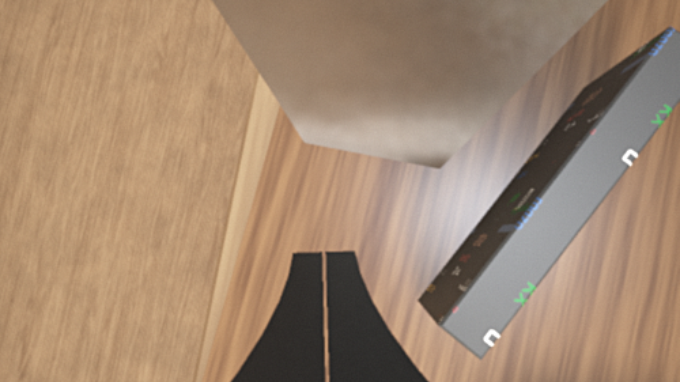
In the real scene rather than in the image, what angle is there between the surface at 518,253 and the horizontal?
approx. 0°
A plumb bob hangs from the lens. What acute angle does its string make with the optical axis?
approx. 6°
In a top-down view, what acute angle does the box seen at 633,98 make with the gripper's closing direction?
approx. 49°
